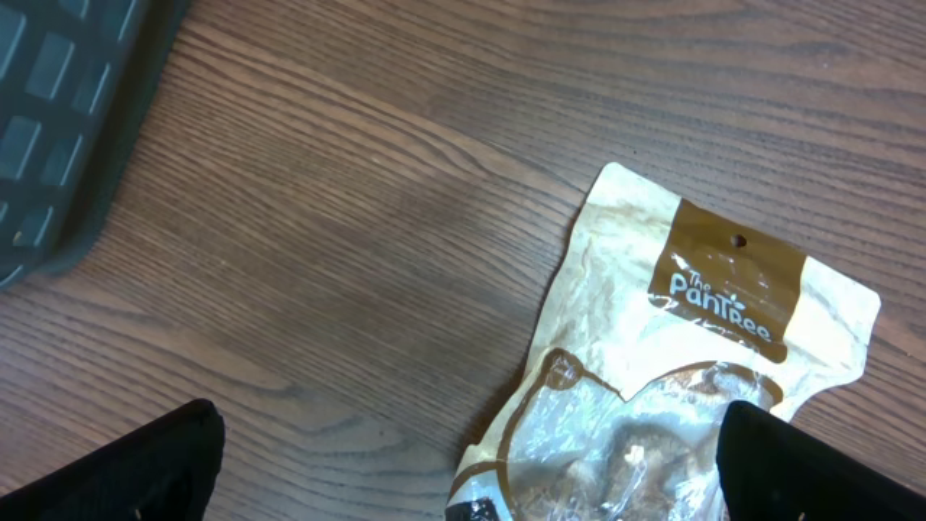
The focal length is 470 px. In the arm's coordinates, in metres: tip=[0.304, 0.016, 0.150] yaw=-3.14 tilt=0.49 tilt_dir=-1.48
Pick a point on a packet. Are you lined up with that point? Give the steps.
Packet: pixel (699, 319)
Going straight down, the gripper lands at: (474, 335)
Offset right in the picture ≈ 0.105 m
Offset up in the picture ≈ 0.013 m
Picture right, in the arm's axes = (cos(yaw), sin(yaw)) = (cos(-3.14), sin(-3.14)) = (-1.000, -0.002)
Picture up, in the arm's axes = (-sin(yaw), cos(yaw)) = (0.002, -1.000)
Move = offset right · picture right + offset up · picture up = 0.105 · (-1.000, -0.002) + 0.013 · (0.002, -1.000) = (-0.105, -0.013) m
Target = tip + move = (0.304, 0.016) + (-0.105, -0.013) = (0.199, 0.003) m
Length of the move = √((-0.105)² + (-0.013)²) = 0.106 m
Lined up (within 0.02 m)? 0.106 ≥ 0.02, so no
